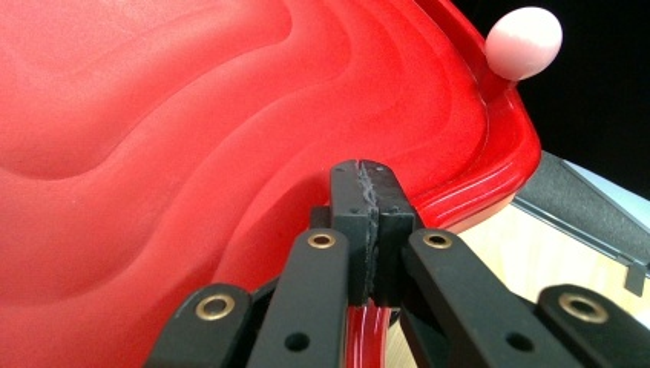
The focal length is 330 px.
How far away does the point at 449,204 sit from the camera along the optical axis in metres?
0.124

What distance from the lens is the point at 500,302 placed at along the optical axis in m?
0.054

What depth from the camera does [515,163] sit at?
138 millimetres

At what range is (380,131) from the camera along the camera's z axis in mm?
144

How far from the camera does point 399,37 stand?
16.7cm

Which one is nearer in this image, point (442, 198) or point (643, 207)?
point (442, 198)

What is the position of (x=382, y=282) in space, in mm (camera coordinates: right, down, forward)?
(14, 25, 83)

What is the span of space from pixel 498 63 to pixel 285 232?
0.426ft

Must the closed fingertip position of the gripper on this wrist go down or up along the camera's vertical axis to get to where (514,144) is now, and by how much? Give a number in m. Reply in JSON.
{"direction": "up", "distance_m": 0.019}

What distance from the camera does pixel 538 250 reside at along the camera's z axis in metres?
0.485

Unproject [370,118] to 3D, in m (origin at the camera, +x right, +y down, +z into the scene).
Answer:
(0.020, -0.028, 0.145)

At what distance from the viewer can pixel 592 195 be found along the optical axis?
146.8 centimetres

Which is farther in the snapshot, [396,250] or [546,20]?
[546,20]

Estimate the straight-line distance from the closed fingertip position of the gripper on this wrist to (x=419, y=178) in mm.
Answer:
41

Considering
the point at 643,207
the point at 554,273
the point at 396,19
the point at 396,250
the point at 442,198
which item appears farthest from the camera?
the point at 643,207

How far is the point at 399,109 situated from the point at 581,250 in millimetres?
506

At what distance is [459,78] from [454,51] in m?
0.017

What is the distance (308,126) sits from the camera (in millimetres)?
133

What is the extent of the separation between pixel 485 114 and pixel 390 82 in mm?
54

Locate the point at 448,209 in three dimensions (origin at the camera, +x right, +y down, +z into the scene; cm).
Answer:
(4.6, 0.9, 12.3)

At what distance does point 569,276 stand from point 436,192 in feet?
1.539

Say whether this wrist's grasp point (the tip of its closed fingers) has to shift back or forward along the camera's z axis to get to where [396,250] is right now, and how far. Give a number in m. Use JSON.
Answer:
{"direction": "back", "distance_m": 0.031}

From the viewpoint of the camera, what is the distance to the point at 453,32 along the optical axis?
174mm

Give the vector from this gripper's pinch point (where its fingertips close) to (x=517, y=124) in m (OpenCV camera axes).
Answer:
(0.079, -0.029, 0.042)

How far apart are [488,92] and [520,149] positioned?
0.140 ft

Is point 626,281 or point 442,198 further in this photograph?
point 626,281

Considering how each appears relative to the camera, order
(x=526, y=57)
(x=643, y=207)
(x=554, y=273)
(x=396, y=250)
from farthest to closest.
1. (x=643, y=207)
2. (x=554, y=273)
3. (x=526, y=57)
4. (x=396, y=250)
